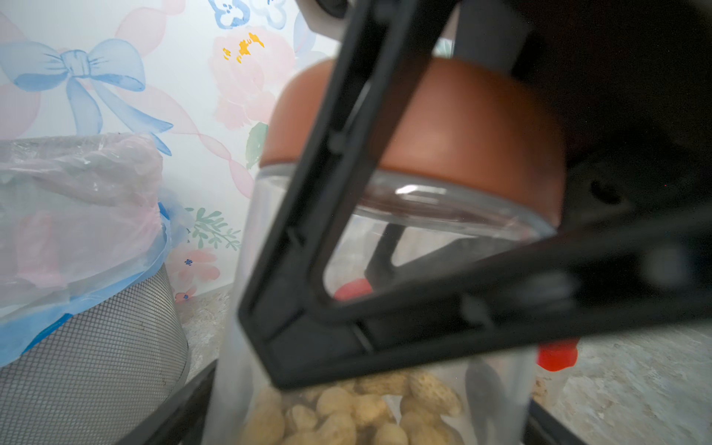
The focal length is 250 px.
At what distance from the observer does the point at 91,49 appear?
34.0 centimetres

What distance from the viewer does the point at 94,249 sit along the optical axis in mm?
193

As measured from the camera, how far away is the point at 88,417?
0.736ft

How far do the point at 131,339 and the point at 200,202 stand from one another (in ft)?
0.89

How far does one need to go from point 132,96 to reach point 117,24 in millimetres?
85

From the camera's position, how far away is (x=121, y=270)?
0.695 feet

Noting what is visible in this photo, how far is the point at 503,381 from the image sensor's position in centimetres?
6.3

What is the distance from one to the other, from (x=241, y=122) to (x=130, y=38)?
172 millimetres

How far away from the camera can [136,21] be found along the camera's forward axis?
35.5 cm

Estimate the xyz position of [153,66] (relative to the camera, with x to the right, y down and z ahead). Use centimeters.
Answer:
(-30.0, -22.8, 37.9)

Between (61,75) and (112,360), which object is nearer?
(112,360)

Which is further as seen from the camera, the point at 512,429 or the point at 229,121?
the point at 229,121

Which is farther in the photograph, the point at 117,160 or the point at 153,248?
the point at 153,248

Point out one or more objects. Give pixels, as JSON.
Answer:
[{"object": "wide clear jar", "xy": [431, 231]}]

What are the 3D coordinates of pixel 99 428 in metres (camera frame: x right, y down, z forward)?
(-0.239, 0.179, 0.236)

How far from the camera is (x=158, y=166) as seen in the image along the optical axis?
0.849 ft

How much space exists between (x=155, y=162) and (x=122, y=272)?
0.345ft

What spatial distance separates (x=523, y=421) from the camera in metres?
0.07
